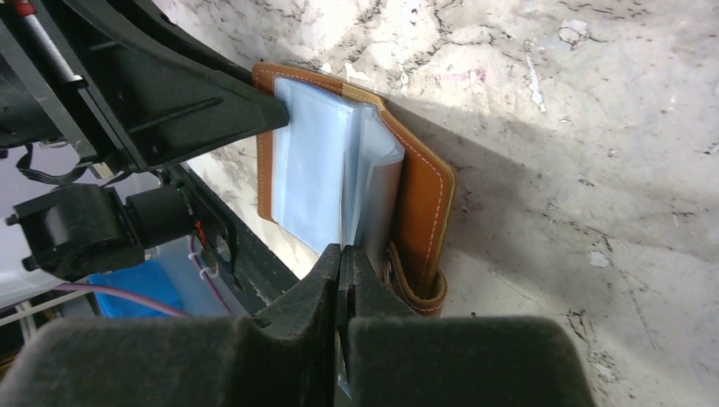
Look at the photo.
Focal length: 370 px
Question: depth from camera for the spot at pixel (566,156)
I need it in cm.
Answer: 12 cm

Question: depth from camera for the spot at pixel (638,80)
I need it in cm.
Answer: 10 cm

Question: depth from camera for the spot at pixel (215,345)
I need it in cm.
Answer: 3 cm

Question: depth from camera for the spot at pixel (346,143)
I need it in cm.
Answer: 17 cm

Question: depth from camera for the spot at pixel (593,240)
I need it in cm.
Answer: 12 cm

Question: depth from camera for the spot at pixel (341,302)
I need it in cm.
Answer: 10 cm

